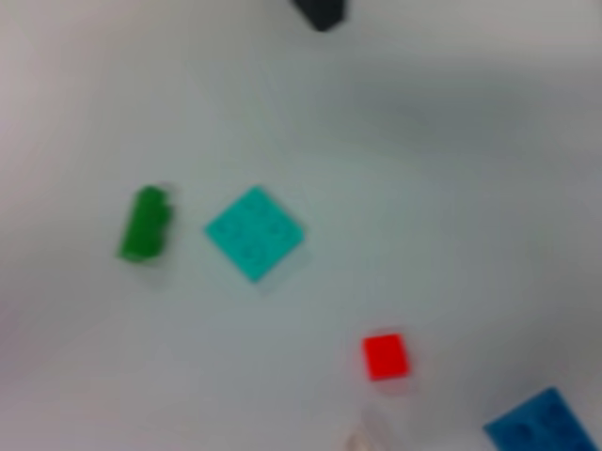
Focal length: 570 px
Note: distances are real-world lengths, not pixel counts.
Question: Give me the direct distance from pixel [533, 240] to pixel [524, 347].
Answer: 1.9 in

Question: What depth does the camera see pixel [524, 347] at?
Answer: 9.2 in

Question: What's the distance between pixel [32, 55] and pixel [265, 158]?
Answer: 5.3 in

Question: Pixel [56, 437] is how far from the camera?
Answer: 8.9 in

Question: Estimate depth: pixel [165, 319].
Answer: 9.5 in

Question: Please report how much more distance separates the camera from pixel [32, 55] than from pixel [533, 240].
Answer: 1.7 in

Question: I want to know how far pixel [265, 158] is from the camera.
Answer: 10.6 in

